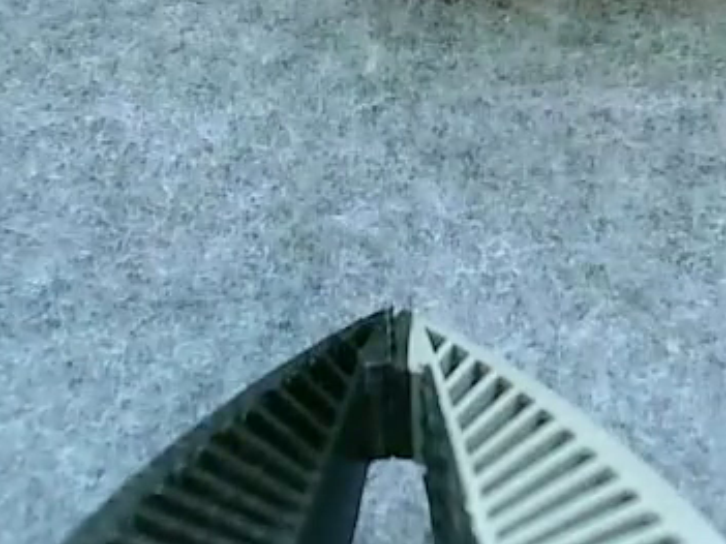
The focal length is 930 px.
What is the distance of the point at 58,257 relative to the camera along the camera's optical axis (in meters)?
0.149

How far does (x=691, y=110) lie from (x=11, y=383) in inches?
4.40

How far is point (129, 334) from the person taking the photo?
0.480 feet

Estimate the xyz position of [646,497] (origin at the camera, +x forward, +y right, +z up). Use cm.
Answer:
(9.0, 2.7, -2.2)

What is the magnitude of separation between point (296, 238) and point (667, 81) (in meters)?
0.063

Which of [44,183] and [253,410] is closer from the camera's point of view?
[253,410]

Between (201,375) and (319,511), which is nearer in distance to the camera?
(319,511)

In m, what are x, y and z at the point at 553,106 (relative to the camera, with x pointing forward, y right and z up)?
(0.143, 0.030, 0.026)

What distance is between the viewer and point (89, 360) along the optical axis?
0.480 feet

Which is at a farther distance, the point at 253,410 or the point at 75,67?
the point at 75,67

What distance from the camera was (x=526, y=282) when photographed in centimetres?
14.1

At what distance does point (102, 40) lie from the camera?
0.152 m

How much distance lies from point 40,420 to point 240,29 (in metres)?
0.067

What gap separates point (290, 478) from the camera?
9.9 cm

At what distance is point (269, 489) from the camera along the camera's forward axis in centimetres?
9.7

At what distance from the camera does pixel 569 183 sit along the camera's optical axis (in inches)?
5.57

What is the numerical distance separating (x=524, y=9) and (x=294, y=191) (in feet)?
0.153

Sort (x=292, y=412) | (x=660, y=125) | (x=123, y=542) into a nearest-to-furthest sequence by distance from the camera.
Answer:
(x=123, y=542) → (x=292, y=412) → (x=660, y=125)

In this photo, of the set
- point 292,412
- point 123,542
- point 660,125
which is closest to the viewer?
point 123,542

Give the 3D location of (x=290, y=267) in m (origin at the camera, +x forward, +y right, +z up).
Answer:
(0.145, -0.011, 0.001)

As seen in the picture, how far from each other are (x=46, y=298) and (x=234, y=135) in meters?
0.038

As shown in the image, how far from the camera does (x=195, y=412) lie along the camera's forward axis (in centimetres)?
14.4

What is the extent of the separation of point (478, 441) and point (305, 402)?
0.87 inches
